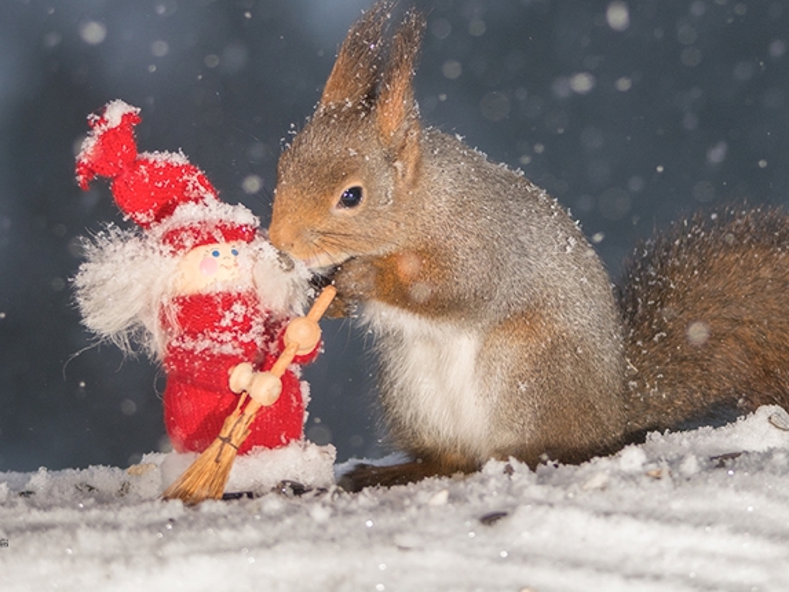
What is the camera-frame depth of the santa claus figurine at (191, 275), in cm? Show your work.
Edge pixels: (85, 139), (300, 439)
Real span across the line of sight ≈ 14.0 cm
Span in pixels = sqrt((300 - 85)^2 + (439 - 139)^2) = 369 px
Focal length ≈ 15510 px
Depth = focal length * real span / span in pixels = 15510 * 14.0 / 369 = 588.5 cm
